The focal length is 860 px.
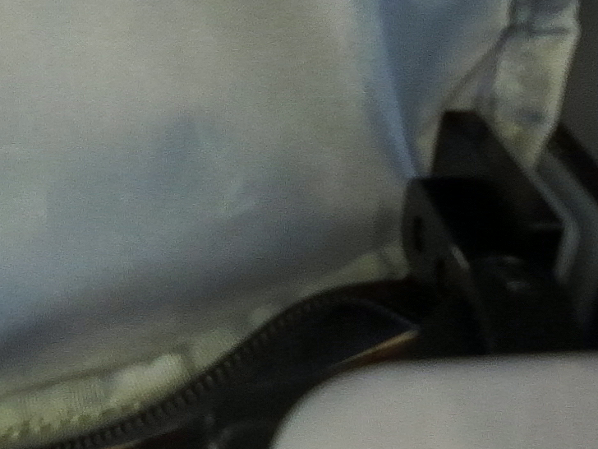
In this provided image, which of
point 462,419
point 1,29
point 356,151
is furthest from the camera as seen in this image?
point 356,151

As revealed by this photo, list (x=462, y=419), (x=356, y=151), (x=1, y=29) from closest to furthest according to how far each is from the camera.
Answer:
(x=462, y=419) → (x=1, y=29) → (x=356, y=151)

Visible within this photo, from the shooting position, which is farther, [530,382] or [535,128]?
[535,128]

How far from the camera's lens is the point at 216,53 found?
0.518 feet

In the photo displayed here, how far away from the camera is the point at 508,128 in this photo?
16.3 cm

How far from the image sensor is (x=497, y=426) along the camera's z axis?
87 mm

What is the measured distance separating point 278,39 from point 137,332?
0.064 metres

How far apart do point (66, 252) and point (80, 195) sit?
1.1 cm

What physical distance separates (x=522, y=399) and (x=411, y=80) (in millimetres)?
86

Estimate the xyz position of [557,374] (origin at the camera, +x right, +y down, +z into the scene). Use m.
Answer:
(0.026, 0.015, 0.096)

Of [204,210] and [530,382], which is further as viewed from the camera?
[204,210]

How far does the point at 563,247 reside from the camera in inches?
5.39

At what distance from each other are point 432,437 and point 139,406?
9.5cm

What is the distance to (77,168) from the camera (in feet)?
0.514

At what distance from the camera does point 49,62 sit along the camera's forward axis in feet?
0.493

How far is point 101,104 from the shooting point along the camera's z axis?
155 millimetres

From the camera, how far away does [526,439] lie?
0.280ft

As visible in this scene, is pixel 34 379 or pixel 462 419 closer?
pixel 462 419

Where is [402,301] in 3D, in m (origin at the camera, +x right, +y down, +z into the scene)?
(0.018, 0.013, 0.159)

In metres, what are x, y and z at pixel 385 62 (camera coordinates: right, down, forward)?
(0.015, -0.030, 0.161)

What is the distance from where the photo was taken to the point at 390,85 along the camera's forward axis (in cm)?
16.3

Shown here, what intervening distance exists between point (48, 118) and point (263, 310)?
0.060 metres

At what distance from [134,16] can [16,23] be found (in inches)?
0.85
